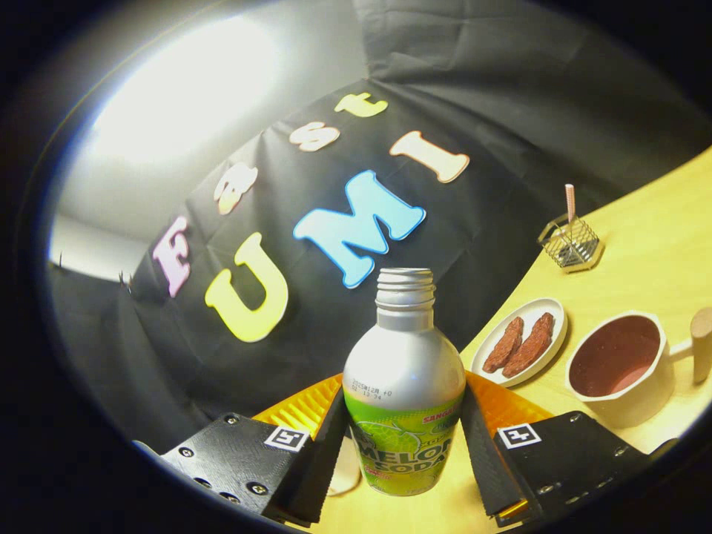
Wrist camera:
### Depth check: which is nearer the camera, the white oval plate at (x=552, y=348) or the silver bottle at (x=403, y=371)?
the silver bottle

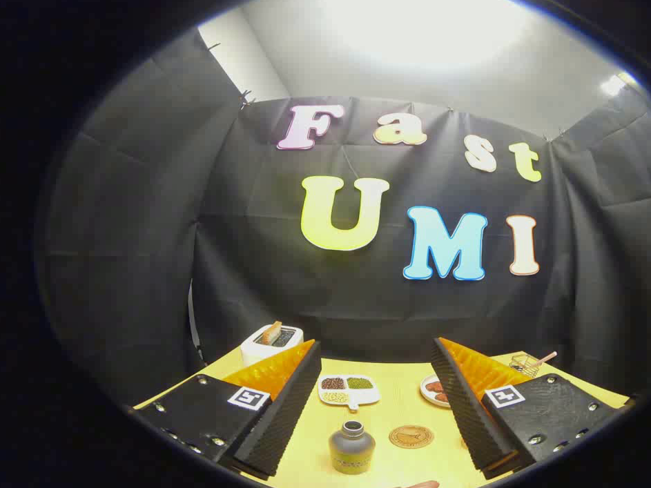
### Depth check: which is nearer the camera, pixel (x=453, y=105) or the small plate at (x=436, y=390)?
the small plate at (x=436, y=390)

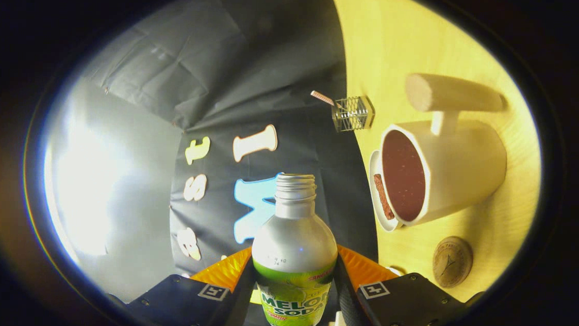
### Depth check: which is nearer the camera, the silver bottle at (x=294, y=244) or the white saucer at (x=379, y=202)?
the silver bottle

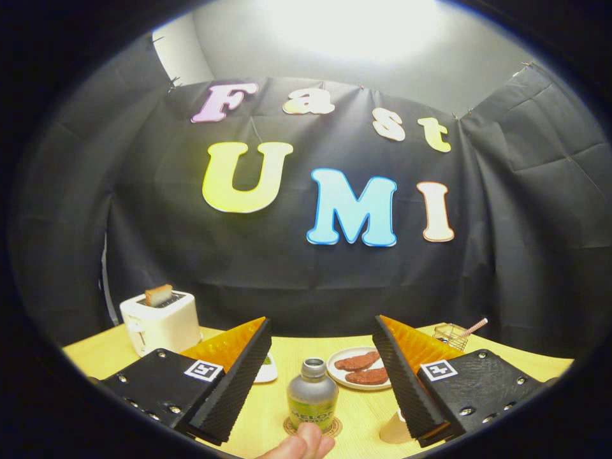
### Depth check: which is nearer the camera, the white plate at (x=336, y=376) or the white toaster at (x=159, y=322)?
the white toaster

